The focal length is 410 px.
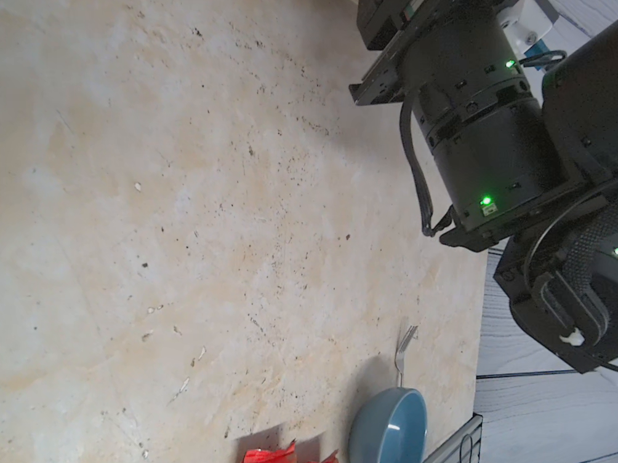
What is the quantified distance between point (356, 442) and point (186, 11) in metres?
0.362

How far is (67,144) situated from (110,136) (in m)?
0.023

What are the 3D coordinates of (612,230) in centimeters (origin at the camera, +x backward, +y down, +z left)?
(-20.8, 0.1, -13.5)

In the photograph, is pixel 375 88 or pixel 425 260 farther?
pixel 425 260

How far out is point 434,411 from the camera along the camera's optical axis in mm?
591

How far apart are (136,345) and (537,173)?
0.218 meters

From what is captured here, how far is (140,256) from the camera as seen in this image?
0.708ft

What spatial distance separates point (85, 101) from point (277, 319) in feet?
0.619

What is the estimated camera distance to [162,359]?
22.7 cm

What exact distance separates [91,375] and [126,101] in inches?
5.24

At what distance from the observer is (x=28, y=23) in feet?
0.568

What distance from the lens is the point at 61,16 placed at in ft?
0.605

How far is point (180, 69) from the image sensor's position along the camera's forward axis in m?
0.237

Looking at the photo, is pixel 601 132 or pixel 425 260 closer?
pixel 601 132

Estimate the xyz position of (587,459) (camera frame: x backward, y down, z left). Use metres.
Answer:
(-0.699, 0.350, -0.446)

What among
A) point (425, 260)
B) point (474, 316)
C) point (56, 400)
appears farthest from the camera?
point (474, 316)

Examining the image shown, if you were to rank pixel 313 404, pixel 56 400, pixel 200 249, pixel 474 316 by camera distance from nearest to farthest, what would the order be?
pixel 56 400 → pixel 200 249 → pixel 313 404 → pixel 474 316

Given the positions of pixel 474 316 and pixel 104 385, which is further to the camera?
pixel 474 316

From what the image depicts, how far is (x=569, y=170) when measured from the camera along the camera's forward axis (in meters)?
0.206

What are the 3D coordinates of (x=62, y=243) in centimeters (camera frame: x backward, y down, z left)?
(-18.2, 0.6, 11.7)

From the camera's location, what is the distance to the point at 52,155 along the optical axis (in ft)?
0.588

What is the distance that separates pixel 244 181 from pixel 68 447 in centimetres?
18.0

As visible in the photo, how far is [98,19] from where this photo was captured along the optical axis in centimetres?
19.9
